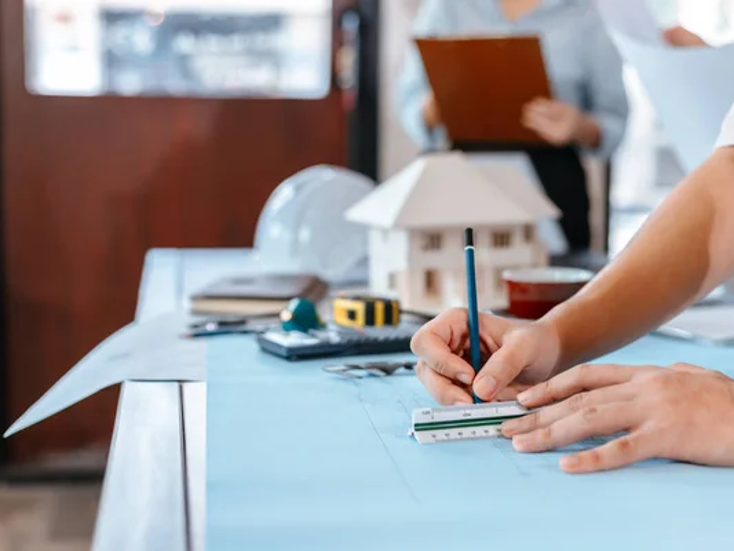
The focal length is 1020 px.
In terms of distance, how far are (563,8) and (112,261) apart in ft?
5.04

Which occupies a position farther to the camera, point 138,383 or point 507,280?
point 507,280

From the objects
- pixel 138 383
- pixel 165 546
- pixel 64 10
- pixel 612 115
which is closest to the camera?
pixel 165 546

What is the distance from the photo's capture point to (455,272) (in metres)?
1.41

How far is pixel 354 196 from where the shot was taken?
173 centimetres

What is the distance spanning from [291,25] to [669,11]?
1405mm

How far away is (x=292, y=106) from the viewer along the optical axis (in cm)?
318

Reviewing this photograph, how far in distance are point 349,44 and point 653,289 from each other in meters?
2.34

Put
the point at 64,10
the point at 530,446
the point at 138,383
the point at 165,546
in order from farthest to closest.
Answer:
1. the point at 64,10
2. the point at 138,383
3. the point at 530,446
4. the point at 165,546

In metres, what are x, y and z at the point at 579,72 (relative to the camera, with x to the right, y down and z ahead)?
(0.54, -0.52, 2.59)

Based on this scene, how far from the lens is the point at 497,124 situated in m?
2.02

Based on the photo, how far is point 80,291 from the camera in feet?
10.3

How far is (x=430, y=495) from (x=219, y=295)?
807mm

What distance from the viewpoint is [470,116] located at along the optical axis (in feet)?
6.49

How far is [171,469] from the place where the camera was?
72 centimetres

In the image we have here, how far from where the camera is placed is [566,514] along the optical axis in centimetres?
63

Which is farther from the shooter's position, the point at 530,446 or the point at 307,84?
the point at 307,84

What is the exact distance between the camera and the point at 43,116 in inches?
120

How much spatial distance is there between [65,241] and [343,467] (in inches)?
101

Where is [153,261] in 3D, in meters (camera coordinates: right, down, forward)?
(-0.43, -0.03, 2.04)

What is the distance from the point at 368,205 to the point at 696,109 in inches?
18.8

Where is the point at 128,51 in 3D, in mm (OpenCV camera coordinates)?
(-736, -692, 3136)

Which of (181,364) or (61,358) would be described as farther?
(61,358)
